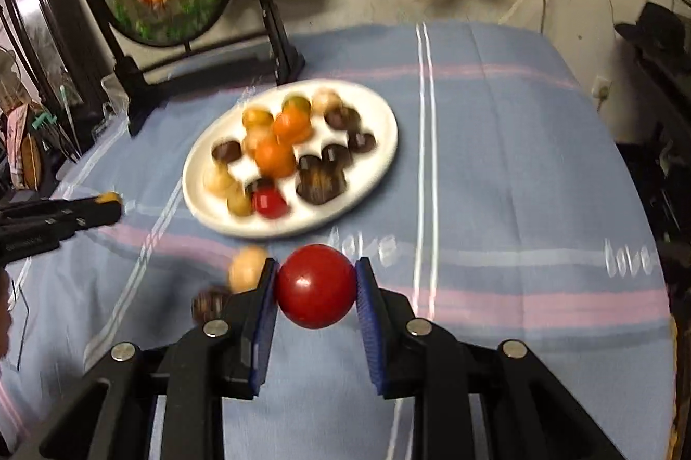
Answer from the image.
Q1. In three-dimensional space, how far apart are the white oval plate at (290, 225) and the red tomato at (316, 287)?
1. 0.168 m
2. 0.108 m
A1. 1. 0.168 m

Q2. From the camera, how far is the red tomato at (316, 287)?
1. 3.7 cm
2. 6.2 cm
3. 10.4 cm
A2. 3. 10.4 cm

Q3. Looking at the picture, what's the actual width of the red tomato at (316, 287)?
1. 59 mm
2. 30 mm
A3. 2. 30 mm

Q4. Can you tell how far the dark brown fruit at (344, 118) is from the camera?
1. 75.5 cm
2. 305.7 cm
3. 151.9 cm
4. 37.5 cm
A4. 4. 37.5 cm

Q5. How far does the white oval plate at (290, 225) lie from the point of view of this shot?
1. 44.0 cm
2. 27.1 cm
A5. 2. 27.1 cm

